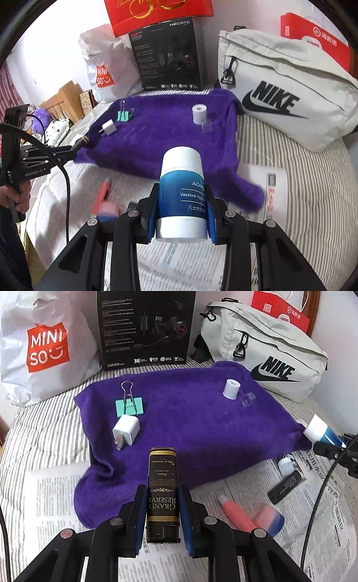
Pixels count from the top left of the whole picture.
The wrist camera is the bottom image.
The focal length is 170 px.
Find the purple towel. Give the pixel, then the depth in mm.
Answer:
(191, 422), 255 mm

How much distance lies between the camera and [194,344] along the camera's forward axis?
45.6 cm

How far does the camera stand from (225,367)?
0.342 meters

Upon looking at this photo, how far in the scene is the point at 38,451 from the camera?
19.0 centimetres

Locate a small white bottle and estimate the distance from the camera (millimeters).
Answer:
[286, 465], 209 millimeters

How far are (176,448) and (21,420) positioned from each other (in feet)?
1.071

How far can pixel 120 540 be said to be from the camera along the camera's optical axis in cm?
6.1

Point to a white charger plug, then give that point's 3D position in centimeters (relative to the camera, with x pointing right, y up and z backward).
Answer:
(125,431), at (-6.5, 0.6, -19.5)

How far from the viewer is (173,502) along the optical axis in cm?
11.0

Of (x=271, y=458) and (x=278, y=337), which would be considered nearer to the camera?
(x=271, y=458)

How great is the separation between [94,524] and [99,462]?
69mm

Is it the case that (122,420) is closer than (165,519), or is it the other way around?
(165,519)

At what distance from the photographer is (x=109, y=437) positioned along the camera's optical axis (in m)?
0.213

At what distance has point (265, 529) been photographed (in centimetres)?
14.8

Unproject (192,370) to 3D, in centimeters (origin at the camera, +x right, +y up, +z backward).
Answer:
(3.0, 13.1, -31.2)

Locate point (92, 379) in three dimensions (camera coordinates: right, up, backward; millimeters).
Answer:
(-194, 135, -324)

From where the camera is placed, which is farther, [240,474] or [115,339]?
[115,339]

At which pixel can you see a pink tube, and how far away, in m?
(237,515), 0.162 m

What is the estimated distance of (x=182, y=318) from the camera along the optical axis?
0.306m

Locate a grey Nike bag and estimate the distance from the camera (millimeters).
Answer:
(264, 350), 314 millimeters

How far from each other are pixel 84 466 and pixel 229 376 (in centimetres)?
33.1

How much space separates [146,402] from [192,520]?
0.232 metres

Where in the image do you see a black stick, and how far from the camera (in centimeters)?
(286, 488), 19.1 centimeters
